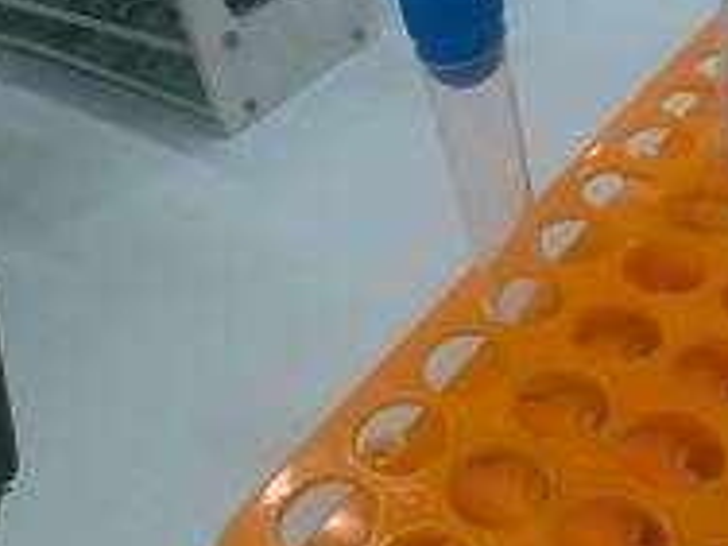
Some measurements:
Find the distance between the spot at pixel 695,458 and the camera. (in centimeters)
About 15.3 centimeters.
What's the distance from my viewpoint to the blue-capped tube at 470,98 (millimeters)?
About 139 millimeters.
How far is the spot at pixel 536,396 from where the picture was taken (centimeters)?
About 16.8 centimeters.
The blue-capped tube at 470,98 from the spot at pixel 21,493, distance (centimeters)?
About 17.6 centimeters.
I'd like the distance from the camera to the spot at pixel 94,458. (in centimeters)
About 24.1 centimeters.
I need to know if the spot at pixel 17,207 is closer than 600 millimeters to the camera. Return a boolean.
True
